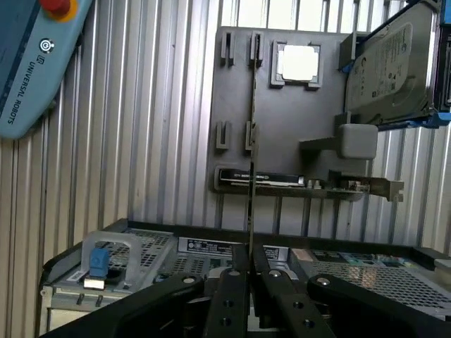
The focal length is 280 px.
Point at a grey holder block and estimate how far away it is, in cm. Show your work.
Position in the image: (354, 142)
Opposite edges: (338, 155), (339, 126)
Span in the image = sqrt((339 - 338)^2 + (155 - 126)^2) = 29 px
Real span: about 2.4 cm
Distance from the camera = focal length * real span / span in the image = 280 * 2.4 / 29 = 23.2 cm
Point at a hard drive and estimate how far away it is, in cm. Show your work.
Position in the image: (392, 79)
Opposite edges: (396, 15), (397, 123)
Span in the image = sqrt((397 - 396)^2 + (123 - 15)^2) = 108 px
Real span: about 10.5 cm
Distance from the camera = focal length * real span / span in the image = 280 * 10.5 / 108 = 27.2 cm
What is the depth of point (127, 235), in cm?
24.3
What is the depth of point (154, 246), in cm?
31.7
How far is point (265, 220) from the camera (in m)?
0.38
